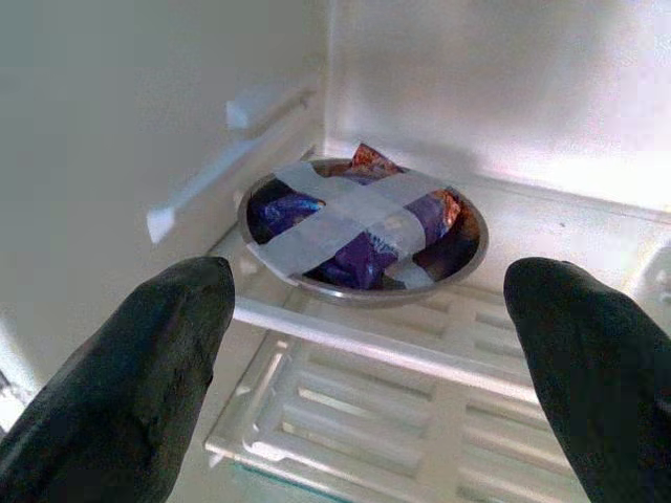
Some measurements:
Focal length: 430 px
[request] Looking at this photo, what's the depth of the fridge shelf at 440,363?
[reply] Approx. 20.8 cm.
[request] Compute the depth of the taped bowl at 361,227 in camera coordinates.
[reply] Approx. 23.8 cm.
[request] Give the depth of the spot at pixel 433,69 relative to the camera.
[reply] Approx. 35.3 cm.
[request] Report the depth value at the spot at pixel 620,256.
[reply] Approx. 39.2 cm.
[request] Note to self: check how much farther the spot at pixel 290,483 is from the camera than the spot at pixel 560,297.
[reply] Approx. 23.1 cm.
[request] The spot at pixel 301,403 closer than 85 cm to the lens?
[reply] Yep.
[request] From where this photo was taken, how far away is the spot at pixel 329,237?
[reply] Approx. 23.1 cm.
